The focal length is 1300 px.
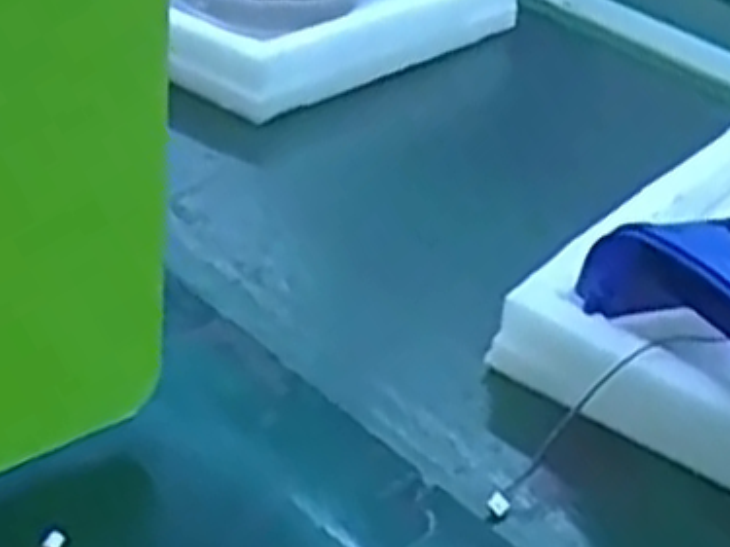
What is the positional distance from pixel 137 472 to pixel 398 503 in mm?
106

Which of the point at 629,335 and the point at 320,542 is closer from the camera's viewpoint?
the point at 320,542

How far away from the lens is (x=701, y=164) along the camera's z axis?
73.2 centimetres

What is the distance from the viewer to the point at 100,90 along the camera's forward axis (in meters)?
0.322

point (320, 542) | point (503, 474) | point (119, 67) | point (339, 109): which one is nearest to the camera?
point (119, 67)

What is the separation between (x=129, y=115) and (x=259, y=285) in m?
0.307

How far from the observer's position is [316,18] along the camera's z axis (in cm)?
86.2

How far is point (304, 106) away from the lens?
2.743ft

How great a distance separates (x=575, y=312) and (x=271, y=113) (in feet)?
0.970

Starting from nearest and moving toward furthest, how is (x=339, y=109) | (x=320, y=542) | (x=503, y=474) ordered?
(x=320, y=542) < (x=503, y=474) < (x=339, y=109)

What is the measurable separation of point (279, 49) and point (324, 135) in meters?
0.074

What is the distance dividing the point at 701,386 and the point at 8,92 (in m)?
0.361

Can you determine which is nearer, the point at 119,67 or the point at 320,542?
the point at 119,67

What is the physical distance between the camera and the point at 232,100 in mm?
782

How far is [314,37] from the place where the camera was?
82.6 cm

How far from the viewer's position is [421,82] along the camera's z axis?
90.7 centimetres

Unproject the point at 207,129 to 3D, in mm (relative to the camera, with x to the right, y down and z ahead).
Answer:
(-91, -84, 764)

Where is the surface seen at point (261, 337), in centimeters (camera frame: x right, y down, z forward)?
(-5.0, 3.1, 63.5)

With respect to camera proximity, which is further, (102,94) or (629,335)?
(629,335)

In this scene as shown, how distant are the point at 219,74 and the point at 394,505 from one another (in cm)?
32.8

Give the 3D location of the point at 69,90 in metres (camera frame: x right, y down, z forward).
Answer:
(-0.068, -0.042, 0.306)

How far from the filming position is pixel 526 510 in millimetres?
543

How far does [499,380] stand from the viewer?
0.622 metres
